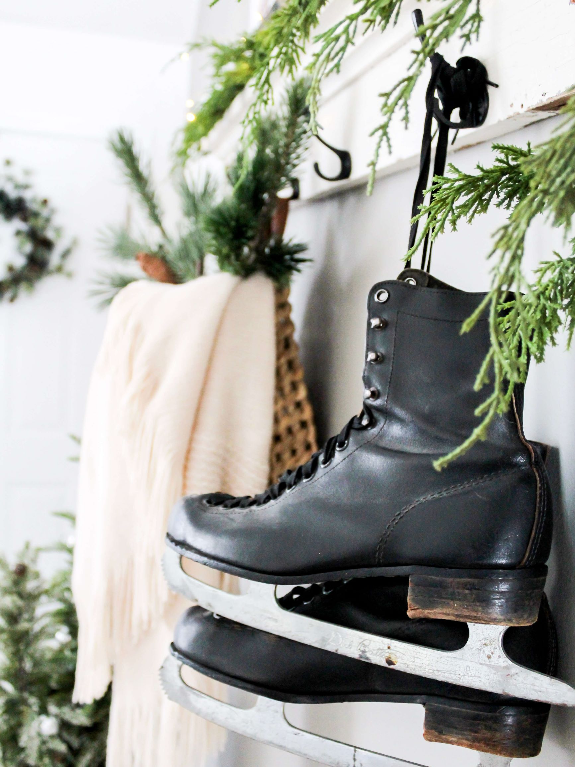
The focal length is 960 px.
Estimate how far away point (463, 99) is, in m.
0.77
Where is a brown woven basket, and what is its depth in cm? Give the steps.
Pixel: (290, 398)
Endpoints: (285, 288), (293, 467)
Size in the image = √((293 − 285)² + (467 − 288)²) = 179 px
Actual size ≈ 20.3 cm
Distance = focal length × actual size ÷ size in the image = 960 × 20.3 ÷ 179 = 108.9 cm
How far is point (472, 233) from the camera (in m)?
0.83
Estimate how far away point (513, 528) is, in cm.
65.2
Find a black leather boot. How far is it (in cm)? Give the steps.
Pixel: (400, 481)
Endpoints: (253, 579), (520, 395)
Size in the image = √((520 − 253)² + (579 − 395)²) = 324 px
Actual size ≈ 23.0 cm
Distance = focal length × actual size ÷ size in the image = 960 × 23.0 ÷ 324 = 68.1 cm
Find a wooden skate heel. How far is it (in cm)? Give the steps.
Pixel: (477, 595)
Endpoints: (407, 597), (542, 594)
Size in the image = √((542 − 407)² + (597 − 594)²) = 135 px
Actual size ≈ 9.1 cm
Distance = focal length × actual size ÷ size in the image = 960 × 9.1 ÷ 135 = 64.7 cm
